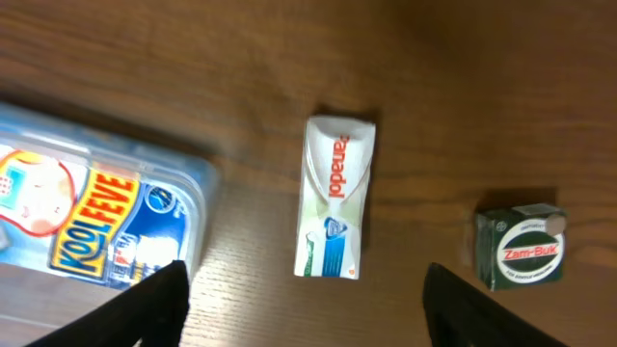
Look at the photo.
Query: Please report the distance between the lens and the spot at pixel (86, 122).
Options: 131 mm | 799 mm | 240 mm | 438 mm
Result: 240 mm
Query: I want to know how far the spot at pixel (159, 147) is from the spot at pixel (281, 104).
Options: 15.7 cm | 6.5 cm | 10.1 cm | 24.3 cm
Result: 10.1 cm
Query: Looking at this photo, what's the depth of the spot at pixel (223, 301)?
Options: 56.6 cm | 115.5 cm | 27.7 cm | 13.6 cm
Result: 27.7 cm
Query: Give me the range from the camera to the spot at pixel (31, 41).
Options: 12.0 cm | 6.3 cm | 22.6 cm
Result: 22.6 cm
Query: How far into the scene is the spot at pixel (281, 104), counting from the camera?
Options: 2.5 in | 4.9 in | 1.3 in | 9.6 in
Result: 9.6 in
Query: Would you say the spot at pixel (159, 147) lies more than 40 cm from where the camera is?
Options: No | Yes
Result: No
